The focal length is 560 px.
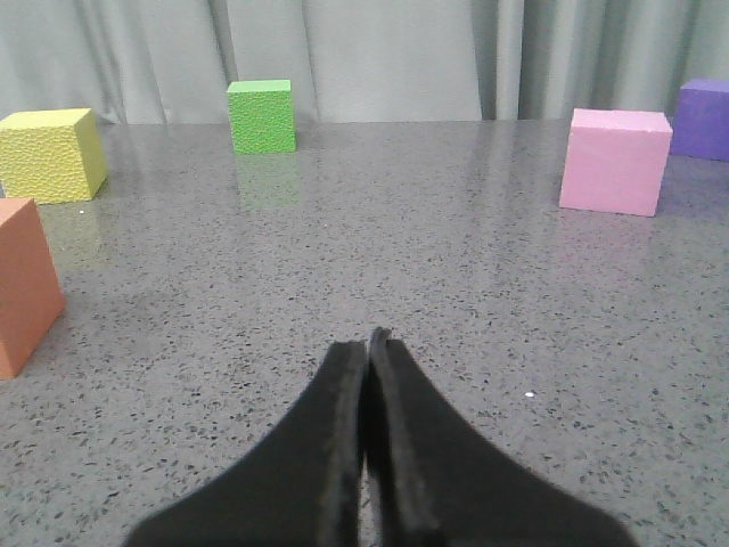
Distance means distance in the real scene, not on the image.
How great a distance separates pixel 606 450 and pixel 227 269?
8.73 inches

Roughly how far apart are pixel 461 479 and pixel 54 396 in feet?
0.724

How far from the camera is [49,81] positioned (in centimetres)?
66.8

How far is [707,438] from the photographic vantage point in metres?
0.204

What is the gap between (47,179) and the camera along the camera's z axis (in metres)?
0.430

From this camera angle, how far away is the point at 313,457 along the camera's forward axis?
7.3cm

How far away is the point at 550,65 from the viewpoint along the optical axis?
66.4 cm

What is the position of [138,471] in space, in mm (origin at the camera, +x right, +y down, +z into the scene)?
(-79, 78, 197)

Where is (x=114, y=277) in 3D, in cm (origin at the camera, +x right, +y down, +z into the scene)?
(-14.6, 1.7, 32.7)

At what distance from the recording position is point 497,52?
65.2cm

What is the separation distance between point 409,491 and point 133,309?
0.851 ft

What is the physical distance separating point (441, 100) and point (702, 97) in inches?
10.66

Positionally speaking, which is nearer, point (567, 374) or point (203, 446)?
point (203, 446)

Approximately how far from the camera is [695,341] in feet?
0.845

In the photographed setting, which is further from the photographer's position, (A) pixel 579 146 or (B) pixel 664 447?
(A) pixel 579 146

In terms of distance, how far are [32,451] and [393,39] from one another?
56.0 cm

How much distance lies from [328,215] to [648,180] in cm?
22.0

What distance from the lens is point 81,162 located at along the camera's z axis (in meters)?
0.431

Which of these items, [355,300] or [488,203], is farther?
[488,203]

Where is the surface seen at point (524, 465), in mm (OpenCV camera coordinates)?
(55, 75, 194)

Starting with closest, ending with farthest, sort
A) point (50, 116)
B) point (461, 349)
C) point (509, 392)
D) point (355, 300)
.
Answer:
1. point (509, 392)
2. point (461, 349)
3. point (355, 300)
4. point (50, 116)

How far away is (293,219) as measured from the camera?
1.312 ft

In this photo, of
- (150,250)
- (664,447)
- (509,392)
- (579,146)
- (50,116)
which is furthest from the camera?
(50,116)
